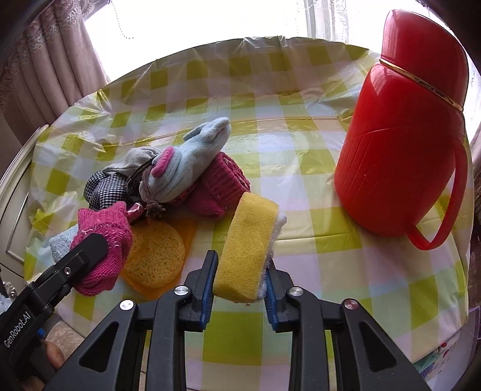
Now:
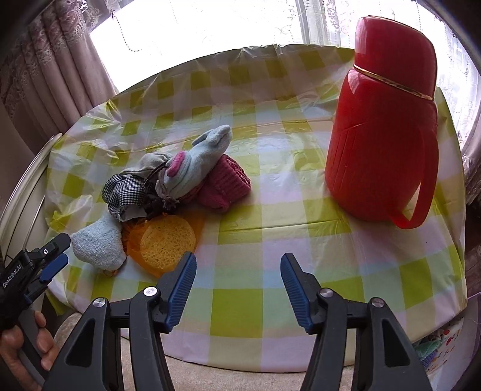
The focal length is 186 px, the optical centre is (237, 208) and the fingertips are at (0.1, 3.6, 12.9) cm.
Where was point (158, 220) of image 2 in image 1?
[142, 227]
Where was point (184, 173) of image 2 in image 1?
[172, 174]
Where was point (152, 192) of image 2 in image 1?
[136, 193]
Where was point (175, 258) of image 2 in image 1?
[161, 273]
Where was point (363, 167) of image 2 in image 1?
[385, 178]
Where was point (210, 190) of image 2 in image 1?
[203, 195]
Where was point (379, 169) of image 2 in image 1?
[402, 182]
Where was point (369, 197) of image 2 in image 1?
[386, 211]
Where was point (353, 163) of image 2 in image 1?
[373, 172]
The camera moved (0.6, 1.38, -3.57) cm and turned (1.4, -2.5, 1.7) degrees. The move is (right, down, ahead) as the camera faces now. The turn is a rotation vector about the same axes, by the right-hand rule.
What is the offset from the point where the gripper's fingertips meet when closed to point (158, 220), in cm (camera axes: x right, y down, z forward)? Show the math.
In image 1: (142, 227)
Lens distortion: significant, but it mostly cancels in the depth
Corrected for the turn = (142, 227) rotated by (-1.4, 2.5, -1.7) degrees = (152, 234)
Parallax in y = 234 - 220 = 14 px
Pixels from centre = 234 - 208 = 26 px
Depth = (focal length * move down - pixels from centre * move ahead) / parallax = (186 * 1.38 - 26 * (-3.57)) / 14 = (256.68 - (-92.82)) / 14 = 349.5 / 14 = 25.0 cm
Right of the camera ~ -11.3 cm
Down from the camera ~ 1.9 cm
From the fingertips = (right, down, depth) - fingertips = (-11.3, 1.9, 25.0) - (0.1, 3.6, 12.9) = (-11.4, -1.7, 12.1) cm
Would closing now pinch that exact spot? no
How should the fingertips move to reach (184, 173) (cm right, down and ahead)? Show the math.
In image 1: (172, 174)
Lens distortion: small
Corrected for the turn = (172, 174) rotated by (-1.4, 2.5, -1.7) degrees = (180, 181)
Parallax in y = 181 - 173 = 8 px, too small to triangulate
Depth ~ 20.7 cm
Right of the camera ~ -6.1 cm
Down from the camera ~ -4.0 cm
From the fingertips = (right, down, depth) - fingertips = (-6.1, -4.0, 20.7) - (0.1, 3.6, 12.9) = (-6.2, -7.6, 7.8) cm
Would closing now pinch that exact spot? no
